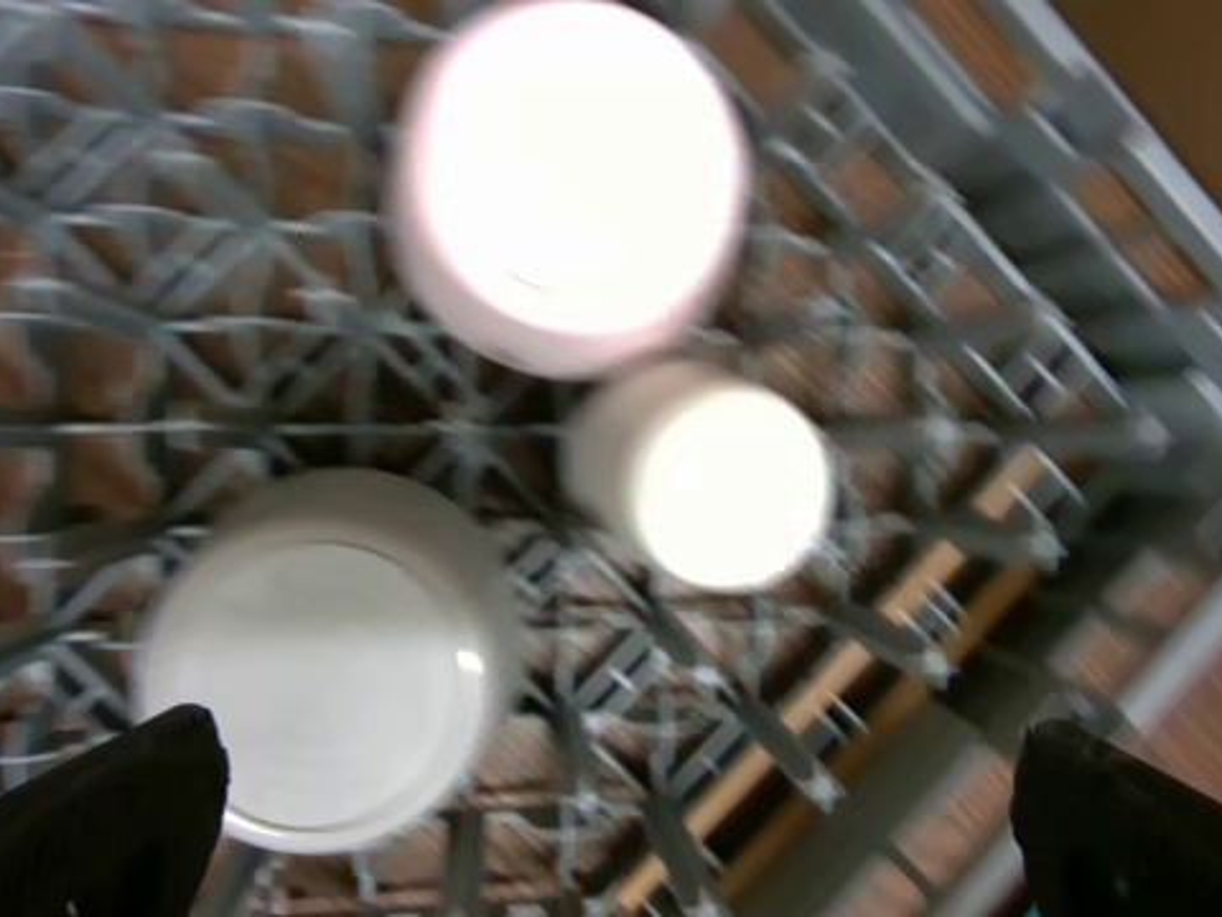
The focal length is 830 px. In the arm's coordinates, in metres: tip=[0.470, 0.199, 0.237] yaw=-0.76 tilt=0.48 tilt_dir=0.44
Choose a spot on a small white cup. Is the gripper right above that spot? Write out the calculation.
Small white cup: pixel (334, 620)
Where the gripper would land: (511, 544)
Gap right in the picture: about -0.053 m
Gap up in the picture: about -0.011 m
Picture right, in the arm's axes = (cos(yaw), sin(yaw)) = (cos(-0.76), sin(-0.76)) = (0.725, -0.689)
Picture up, in the arm's axes = (-sin(yaw), cos(yaw)) = (0.689, 0.725)
Move = gap right * picture right + gap up * picture up = -0.053 * (0.725, -0.689) + (-0.011) * (0.689, 0.725) = (-0.046, 0.029) m
New position = tip + move = (0.470, 0.199) + (-0.046, 0.029) = (0.424, 0.228) m
Length of the move = sqrt((-0.046)^2 + 0.029^2) = 0.054 m
Lined up (within 0.02 m)? 0.054 >= 0.02, so no
